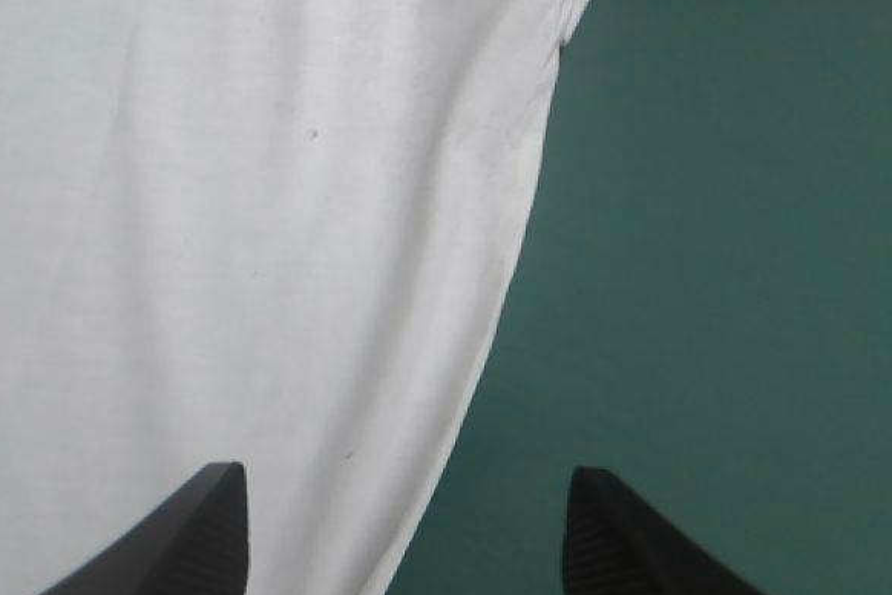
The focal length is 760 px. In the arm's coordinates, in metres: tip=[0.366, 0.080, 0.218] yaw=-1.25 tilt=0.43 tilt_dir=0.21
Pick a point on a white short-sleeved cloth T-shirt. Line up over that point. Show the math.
White short-sleeved cloth T-shirt: pixel (219, 218)
Going straight down, the gripper lands at: (382, 444)
Offset right in the image ≈ -0.055 m
Offset up in the image ≈ 0.073 m
Image right, in the arm's axes = (cos(yaw), sin(yaw)) = (cos(-1.25), sin(-1.25)) = (0.315, -0.949)
Image up, in the arm's axes = (-sin(yaw), cos(yaw)) = (0.949, 0.315)
Move = offset right × image right + offset up × image up = -0.055 × (0.315, -0.949) + 0.073 × (0.949, 0.315) = (0.052, 0.075) m
Goal = tip + move = (0.366, 0.080) + (0.052, 0.075) = (0.418, 0.155) m
Distance to move = √(0.052² + 0.075²) = 0.091 m
Already lined up (within 0.02 m)? 0.091 ≥ 0.02, so no
